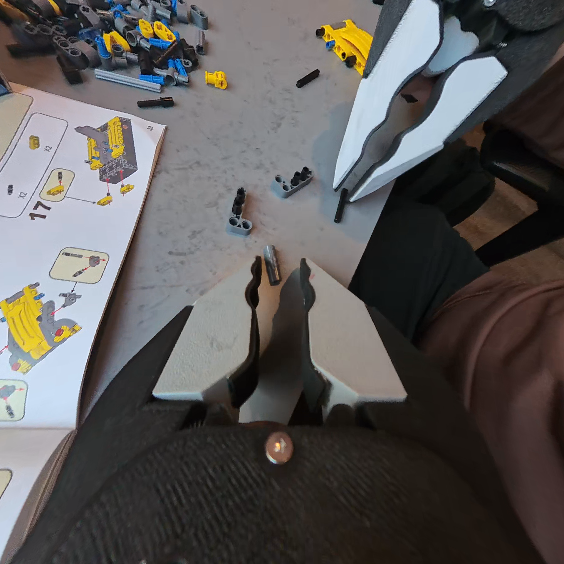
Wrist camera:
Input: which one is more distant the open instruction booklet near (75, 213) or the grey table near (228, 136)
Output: The grey table.
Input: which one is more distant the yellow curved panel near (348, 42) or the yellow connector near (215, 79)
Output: The yellow curved panel.
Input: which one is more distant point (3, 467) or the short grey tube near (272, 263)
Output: The short grey tube near (272, 263).
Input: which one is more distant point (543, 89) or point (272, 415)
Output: Point (543, 89).
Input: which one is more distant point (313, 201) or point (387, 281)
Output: Point (387, 281).
